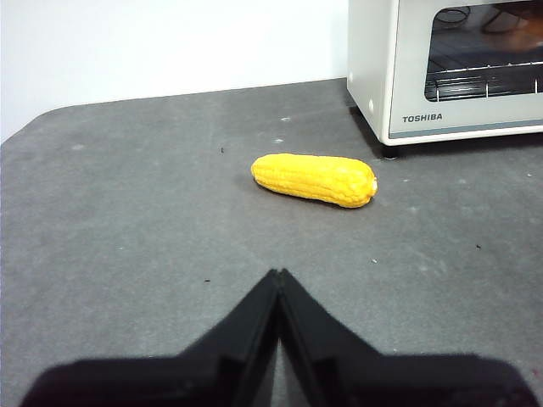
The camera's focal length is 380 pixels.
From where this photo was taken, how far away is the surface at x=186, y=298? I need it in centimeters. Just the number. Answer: 28.7
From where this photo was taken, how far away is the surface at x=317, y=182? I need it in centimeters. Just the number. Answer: 35.7
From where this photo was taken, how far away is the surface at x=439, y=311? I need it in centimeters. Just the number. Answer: 25.8
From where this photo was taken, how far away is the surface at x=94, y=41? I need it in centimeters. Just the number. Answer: 66.7
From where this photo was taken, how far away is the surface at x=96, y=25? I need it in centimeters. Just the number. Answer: 65.3
